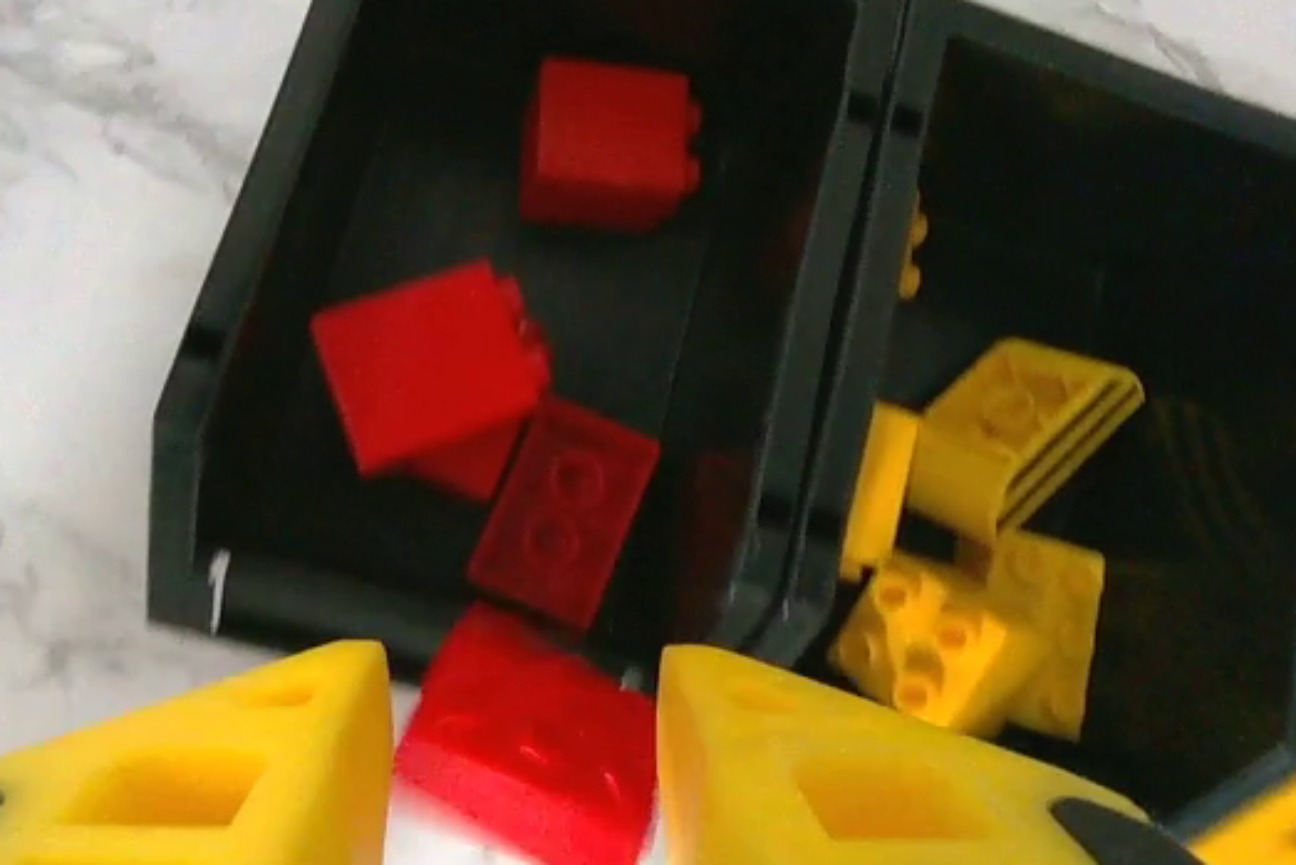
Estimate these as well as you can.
the yellow lego @ (1029,412) size along longest axis ... 6 centimetres.
distance the square red lego @ (434,360) to the yellow lego @ (1029,412) ... 16 centimetres.
the yellow lego @ (1029,412) distance from lens ... 25 centimetres.
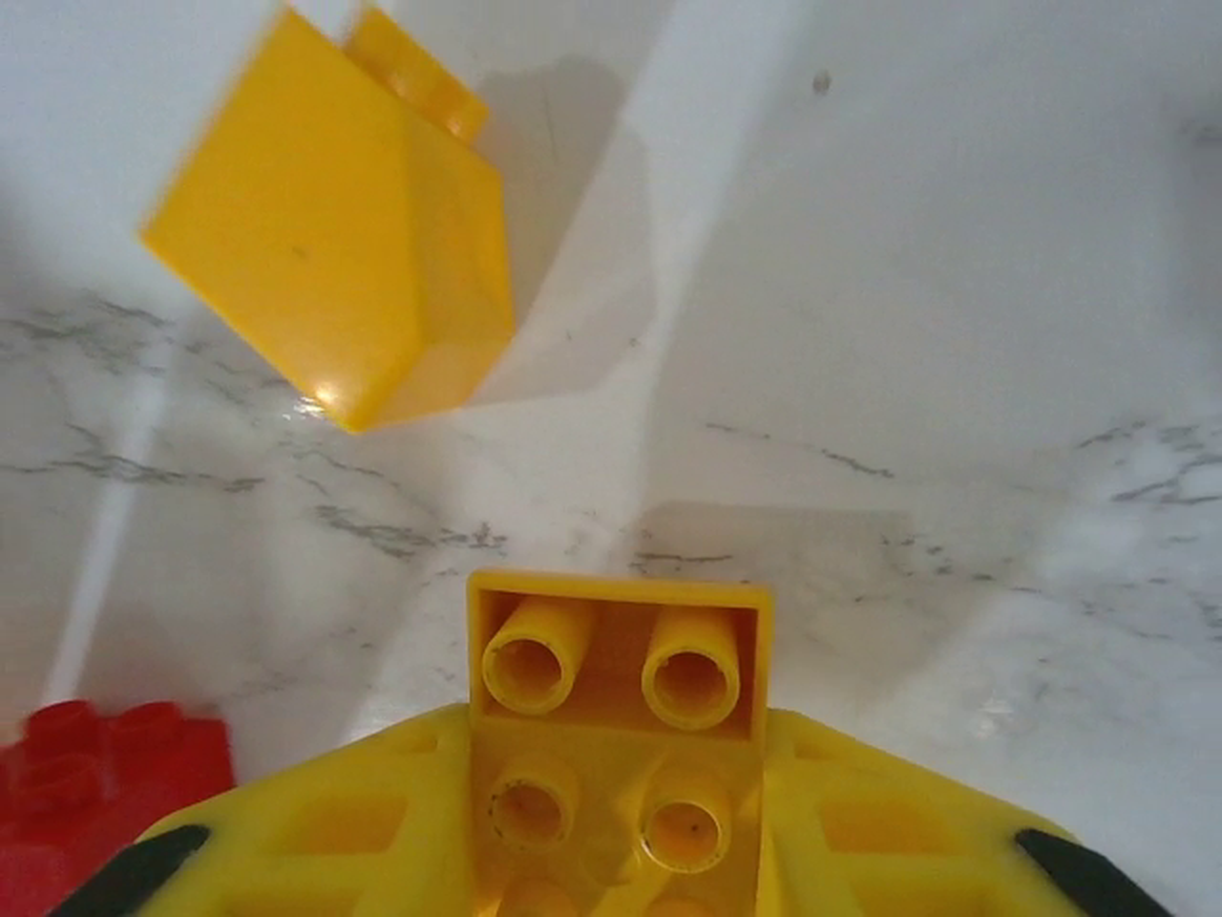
distance the red lego @ (86,782) to the yellow lego @ (333,218) ... 9 centimetres.
the red lego @ (86,782) distance from lens ... 10 centimetres.
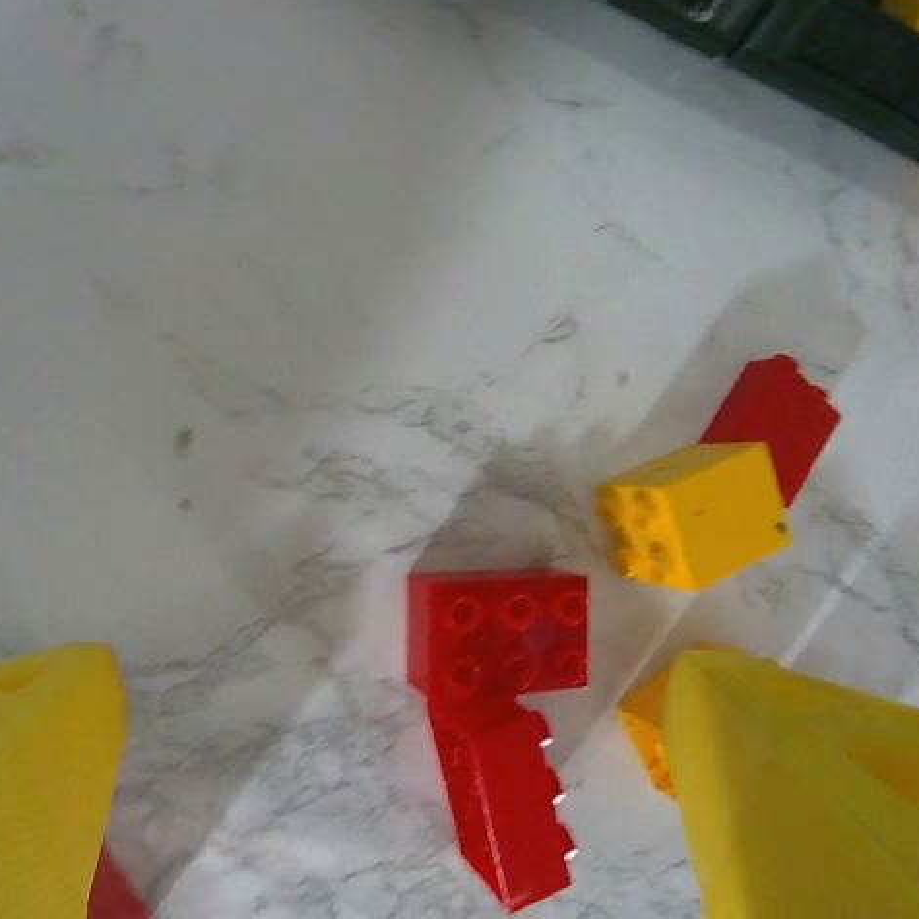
the small red studded plastic brick @ (487,633) distance from lens ... 20 centimetres.
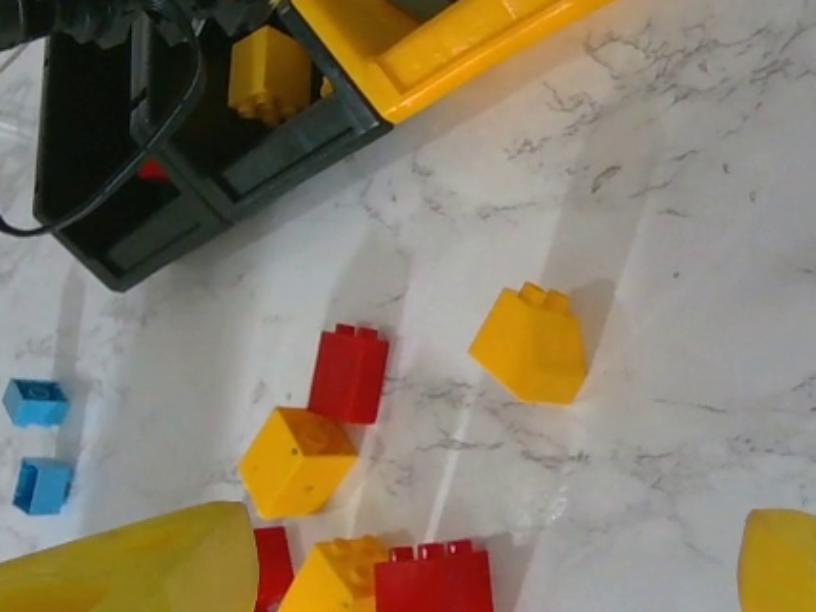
the yellow brick @ (300,454) distance from lens ... 32 centimetres.
